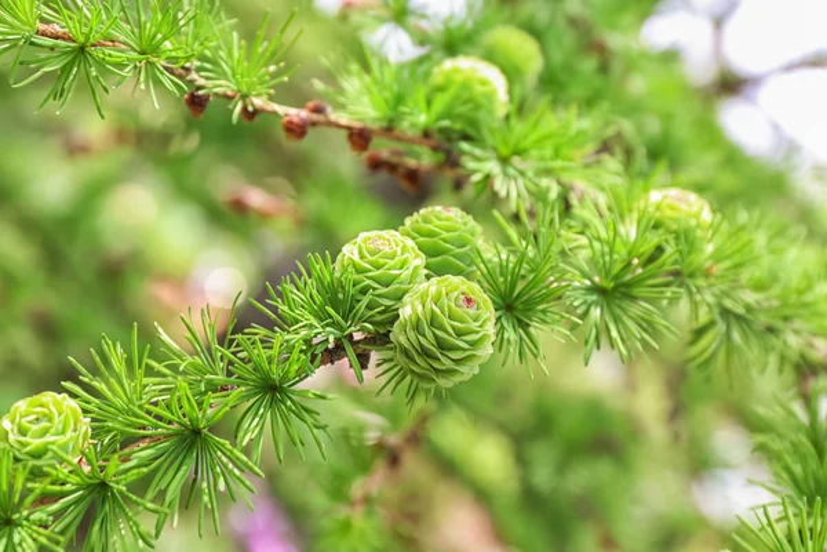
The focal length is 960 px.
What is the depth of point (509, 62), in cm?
30.5
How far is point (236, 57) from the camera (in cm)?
22.7
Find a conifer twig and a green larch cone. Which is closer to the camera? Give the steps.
Conifer twig: pixel (263, 102), depth ≈ 23.2 cm
Green larch cone: pixel (443, 331), depth ≈ 19.5 cm
Depths: 19.5 < 23.2
Closer: green larch cone
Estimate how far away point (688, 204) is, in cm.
24.2
